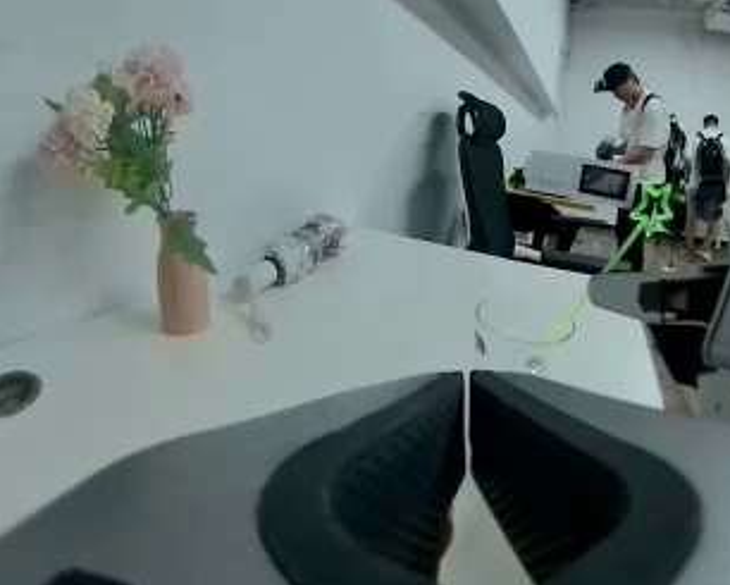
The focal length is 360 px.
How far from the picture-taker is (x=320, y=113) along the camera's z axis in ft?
2.15

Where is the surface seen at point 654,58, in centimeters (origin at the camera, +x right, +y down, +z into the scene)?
(353.7, -276.6, 284.5)

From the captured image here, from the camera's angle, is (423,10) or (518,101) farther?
(518,101)

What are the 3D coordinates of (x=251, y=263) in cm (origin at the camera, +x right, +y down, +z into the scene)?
(-19.3, -4.4, 63.0)

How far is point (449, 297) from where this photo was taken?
55.1 centimetres

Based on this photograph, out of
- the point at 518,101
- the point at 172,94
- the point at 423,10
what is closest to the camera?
the point at 172,94

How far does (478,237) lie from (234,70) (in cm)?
80.2

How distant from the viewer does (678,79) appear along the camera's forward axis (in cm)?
277.8

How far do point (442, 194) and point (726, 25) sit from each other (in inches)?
182.41

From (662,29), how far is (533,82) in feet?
9.77

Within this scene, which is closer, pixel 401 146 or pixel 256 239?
pixel 256 239

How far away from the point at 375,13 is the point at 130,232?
2.253 ft

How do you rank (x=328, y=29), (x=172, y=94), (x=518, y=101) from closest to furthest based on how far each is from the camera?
(x=172, y=94)
(x=328, y=29)
(x=518, y=101)

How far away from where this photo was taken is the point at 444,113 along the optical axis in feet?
3.81

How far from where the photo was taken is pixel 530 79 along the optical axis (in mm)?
2048

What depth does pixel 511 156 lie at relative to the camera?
93.22 inches

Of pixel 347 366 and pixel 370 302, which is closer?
pixel 347 366

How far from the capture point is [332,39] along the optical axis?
1.977ft

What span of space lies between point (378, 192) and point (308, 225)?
0.34 m

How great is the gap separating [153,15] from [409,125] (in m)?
0.75

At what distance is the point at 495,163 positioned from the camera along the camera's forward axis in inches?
47.94

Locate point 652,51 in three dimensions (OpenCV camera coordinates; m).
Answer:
(3.508, -2.862, 2.824)

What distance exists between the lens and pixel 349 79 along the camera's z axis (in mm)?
688
